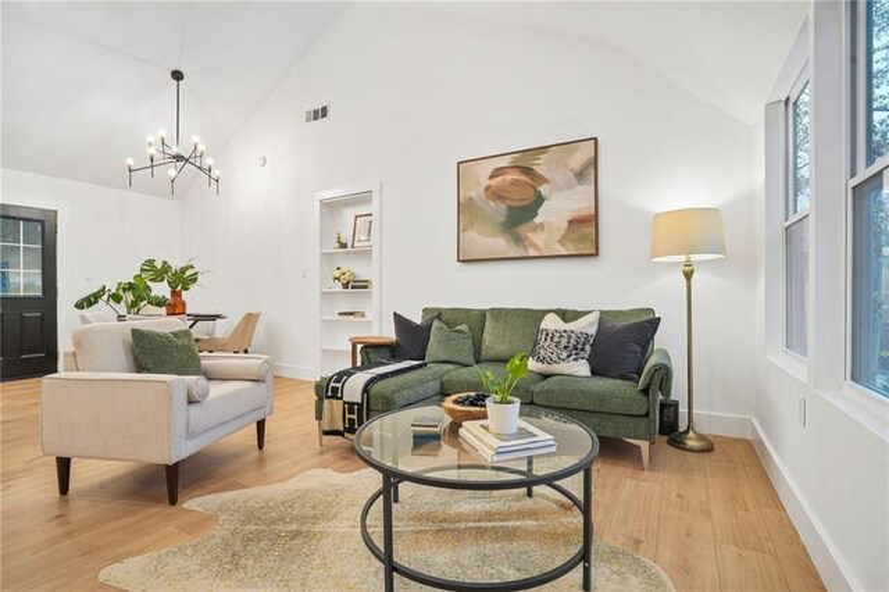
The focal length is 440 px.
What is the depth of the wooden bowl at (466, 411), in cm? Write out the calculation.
Endpoints: (441, 407), (486, 407)
Actual span ≈ 18.3 cm
Span in pixels = 486 − 441 = 45 px
Depth = focal length × actual span / span in pixels = 440 × 18.3 / 45 = 178.9 cm
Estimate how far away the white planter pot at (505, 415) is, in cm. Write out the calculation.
Endpoints: (508, 397), (508, 435)
Actual span ≈ 13.9 cm
Span in pixels = 435 − 397 = 38 px
Depth = focal length × actual span / span in pixels = 440 × 13.9 / 38 = 160.9 cm
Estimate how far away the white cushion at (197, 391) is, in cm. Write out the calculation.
Endpoints: (182, 377), (206, 398)
Actual span ≈ 16.5 cm
Span in pixels = √((206 − 182)² + (398 − 377)²) = 32 px
Depth = focal length × actual span / span in pixels = 440 × 16.5 / 32 = 226.9 cm
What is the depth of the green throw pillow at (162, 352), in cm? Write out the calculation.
Endpoints: (132, 352), (199, 352)
Actual span ≈ 38.2 cm
Span in pixels = 199 − 132 = 67 px
Depth = focal length × actual span / span in pixels = 440 × 38.2 / 67 = 250.9 cm
